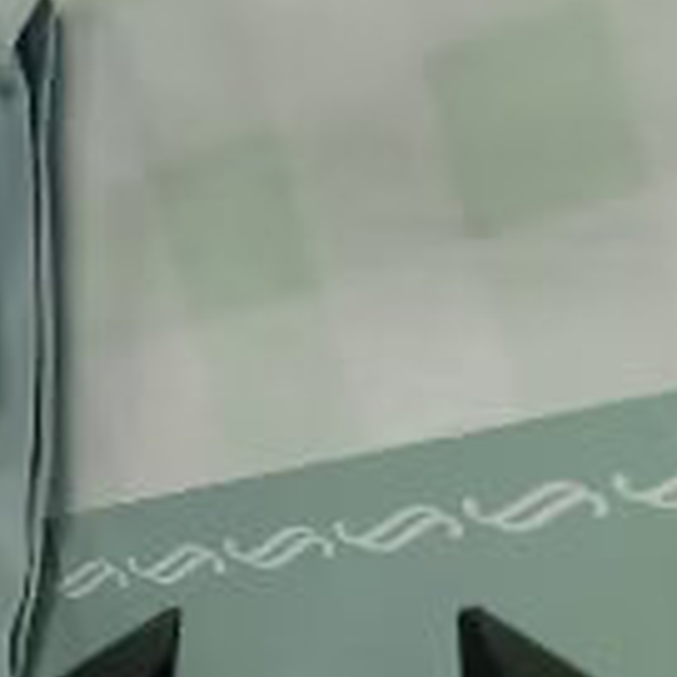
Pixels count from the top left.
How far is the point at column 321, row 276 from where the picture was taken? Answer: Roughly 269 millimeters.
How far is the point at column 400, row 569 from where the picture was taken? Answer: Roughly 271 millimeters.
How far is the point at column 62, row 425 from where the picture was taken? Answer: Roughly 320 millimeters.
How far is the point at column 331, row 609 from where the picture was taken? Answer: Roughly 283 millimeters.
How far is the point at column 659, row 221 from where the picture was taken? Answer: Roughly 228 millimeters.
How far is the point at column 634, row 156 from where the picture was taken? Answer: Roughly 229 millimeters.
